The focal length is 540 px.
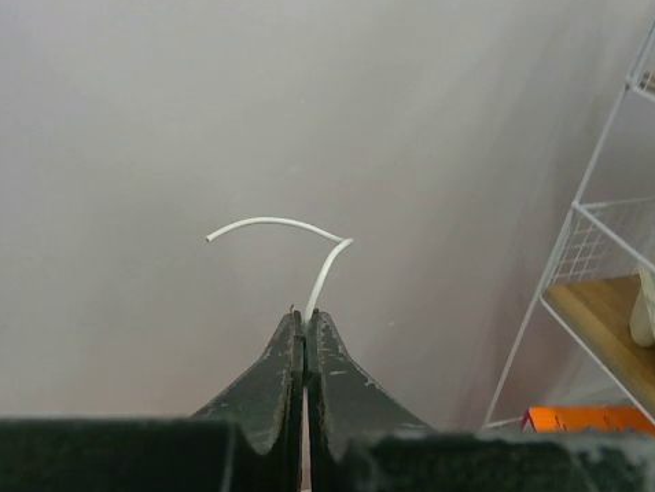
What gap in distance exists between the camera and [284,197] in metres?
0.322

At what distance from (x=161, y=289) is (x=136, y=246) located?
0.035m

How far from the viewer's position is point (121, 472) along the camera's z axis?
0.031 metres

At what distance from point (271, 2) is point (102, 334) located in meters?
0.211

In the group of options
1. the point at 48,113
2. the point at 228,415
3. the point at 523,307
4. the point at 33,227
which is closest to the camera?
the point at 228,415

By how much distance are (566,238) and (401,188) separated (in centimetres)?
12.6

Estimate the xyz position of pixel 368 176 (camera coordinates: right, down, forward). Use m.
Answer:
(0.026, -0.043, 0.340)

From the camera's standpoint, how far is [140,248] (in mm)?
299

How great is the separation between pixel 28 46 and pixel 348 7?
151mm

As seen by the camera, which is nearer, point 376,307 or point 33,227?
point 33,227

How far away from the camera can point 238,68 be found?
0.879 ft

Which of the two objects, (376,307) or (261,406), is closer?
(261,406)

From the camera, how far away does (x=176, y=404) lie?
0.380 metres

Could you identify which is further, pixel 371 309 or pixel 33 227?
pixel 371 309

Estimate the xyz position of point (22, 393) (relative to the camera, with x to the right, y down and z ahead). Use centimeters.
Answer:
(-18.6, 9.0, 31.9)

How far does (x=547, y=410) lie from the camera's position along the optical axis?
0.453m

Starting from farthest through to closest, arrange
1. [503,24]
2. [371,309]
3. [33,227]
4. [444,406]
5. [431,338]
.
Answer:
1. [444,406]
2. [431,338]
3. [371,309]
4. [503,24]
5. [33,227]

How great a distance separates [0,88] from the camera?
0.229 meters

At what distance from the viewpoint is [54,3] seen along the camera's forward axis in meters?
0.221

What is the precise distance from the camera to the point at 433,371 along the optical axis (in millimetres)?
499

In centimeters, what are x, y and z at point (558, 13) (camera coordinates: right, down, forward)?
(14.0, -14.2, 33.2)

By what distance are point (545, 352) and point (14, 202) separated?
510 millimetres

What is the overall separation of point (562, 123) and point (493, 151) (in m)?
0.059
